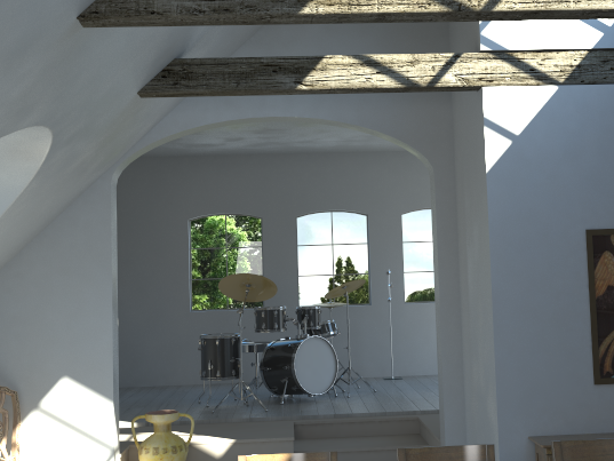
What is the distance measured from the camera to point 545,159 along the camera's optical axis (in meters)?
6.87

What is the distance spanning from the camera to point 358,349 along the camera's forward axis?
520 inches

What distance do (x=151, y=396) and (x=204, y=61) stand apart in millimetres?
6062

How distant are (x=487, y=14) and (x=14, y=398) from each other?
4.90 m

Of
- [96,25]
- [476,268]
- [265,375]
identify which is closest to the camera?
[96,25]

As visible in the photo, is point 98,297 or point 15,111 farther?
point 98,297

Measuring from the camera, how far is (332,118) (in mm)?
8142

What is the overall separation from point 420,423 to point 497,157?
3584 mm

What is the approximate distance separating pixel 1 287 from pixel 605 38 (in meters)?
4.91

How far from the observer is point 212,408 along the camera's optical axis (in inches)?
417

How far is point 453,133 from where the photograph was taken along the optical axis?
8.15m

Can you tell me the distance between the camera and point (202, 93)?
692 cm

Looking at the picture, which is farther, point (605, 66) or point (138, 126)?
point (138, 126)

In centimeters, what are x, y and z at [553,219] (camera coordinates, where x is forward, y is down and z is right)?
(686, -8, 169)

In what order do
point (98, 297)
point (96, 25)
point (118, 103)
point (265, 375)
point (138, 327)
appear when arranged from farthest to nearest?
point (138, 327) → point (265, 375) → point (98, 297) → point (118, 103) → point (96, 25)

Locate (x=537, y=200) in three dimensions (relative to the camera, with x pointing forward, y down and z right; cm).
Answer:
(686, -20, 158)

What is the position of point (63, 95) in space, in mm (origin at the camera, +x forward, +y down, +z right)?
(5703, -754, -1356)

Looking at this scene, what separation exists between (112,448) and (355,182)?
20.3 feet

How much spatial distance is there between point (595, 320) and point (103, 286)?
3.75 metres

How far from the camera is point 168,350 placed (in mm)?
13162

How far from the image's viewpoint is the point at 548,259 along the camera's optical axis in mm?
6842

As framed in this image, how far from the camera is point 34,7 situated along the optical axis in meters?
4.41

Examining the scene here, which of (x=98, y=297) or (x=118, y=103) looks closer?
(x=118, y=103)
